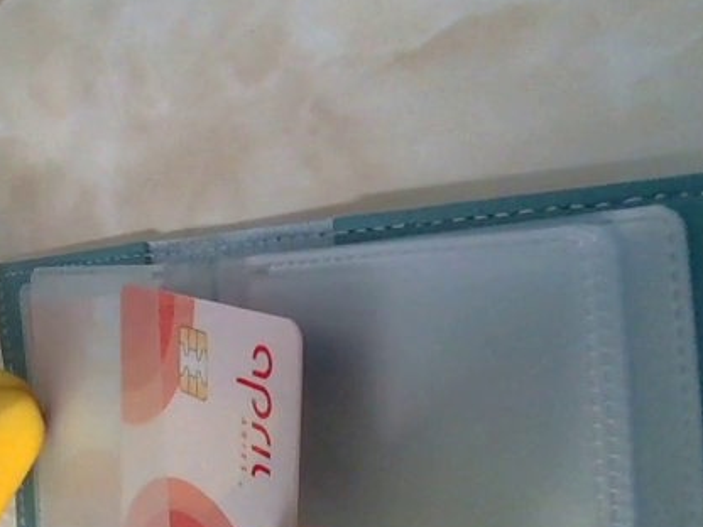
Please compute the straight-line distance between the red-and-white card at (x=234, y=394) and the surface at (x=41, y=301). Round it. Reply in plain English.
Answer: ~7 centimeters
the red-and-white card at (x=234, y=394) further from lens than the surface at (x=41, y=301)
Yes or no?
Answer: No
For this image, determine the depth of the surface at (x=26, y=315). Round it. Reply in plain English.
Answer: 15 centimeters from the camera.
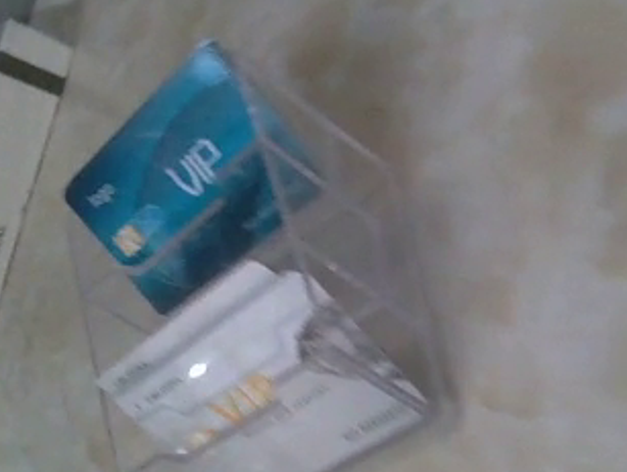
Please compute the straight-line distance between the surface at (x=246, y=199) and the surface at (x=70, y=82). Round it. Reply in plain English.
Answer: ~30 centimeters
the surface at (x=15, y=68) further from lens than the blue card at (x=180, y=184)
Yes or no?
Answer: Yes
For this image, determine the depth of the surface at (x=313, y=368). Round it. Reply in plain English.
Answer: 24 centimeters from the camera.
